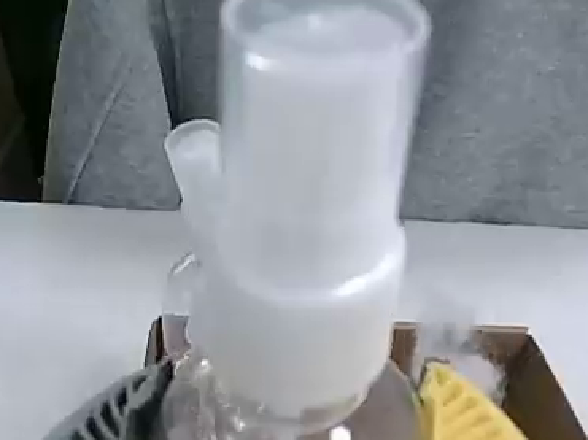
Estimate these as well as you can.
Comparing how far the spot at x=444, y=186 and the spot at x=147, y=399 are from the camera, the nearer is the spot at x=147, y=399.
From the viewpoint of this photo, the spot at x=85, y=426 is 0.103 metres away.
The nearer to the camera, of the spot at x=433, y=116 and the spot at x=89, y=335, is the spot at x=89, y=335.
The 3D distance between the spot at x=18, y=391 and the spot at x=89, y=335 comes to 0.046 metres.
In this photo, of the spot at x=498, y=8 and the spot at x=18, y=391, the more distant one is the spot at x=498, y=8.
